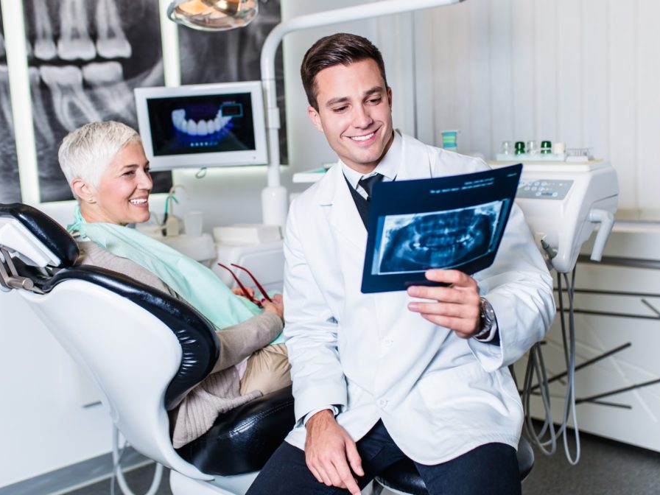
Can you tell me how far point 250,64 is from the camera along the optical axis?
9.71ft

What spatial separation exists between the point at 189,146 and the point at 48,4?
2.09ft

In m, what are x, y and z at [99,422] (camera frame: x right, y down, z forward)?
(-0.81, 0.61, 2.56)

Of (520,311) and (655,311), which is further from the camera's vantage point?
(655,311)

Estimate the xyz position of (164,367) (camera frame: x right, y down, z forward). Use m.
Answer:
(-0.31, 0.23, 1.37)

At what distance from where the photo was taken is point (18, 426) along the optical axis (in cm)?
237

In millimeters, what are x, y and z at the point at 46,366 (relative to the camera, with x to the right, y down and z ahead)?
(-940, 395, 2424)

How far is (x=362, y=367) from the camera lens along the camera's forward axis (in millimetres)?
1423

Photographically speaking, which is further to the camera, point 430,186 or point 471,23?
point 471,23

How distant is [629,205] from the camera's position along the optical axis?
258cm

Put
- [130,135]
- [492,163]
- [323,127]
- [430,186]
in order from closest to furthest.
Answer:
[430,186] → [323,127] → [130,135] → [492,163]

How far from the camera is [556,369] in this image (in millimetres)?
2656

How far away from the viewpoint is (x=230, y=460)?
4.84 ft

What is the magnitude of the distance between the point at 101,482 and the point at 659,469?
1904mm

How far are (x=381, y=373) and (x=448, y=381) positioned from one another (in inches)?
4.9

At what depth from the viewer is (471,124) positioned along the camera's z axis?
3.03 m

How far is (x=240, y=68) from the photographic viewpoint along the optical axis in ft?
9.61

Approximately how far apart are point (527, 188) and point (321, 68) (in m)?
0.76

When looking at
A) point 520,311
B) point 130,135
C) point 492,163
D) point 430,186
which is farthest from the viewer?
point 492,163

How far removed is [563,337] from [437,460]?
1.25 metres

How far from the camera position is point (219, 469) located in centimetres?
149

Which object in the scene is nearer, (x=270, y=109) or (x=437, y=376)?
(x=437, y=376)

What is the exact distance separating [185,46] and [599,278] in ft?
5.65
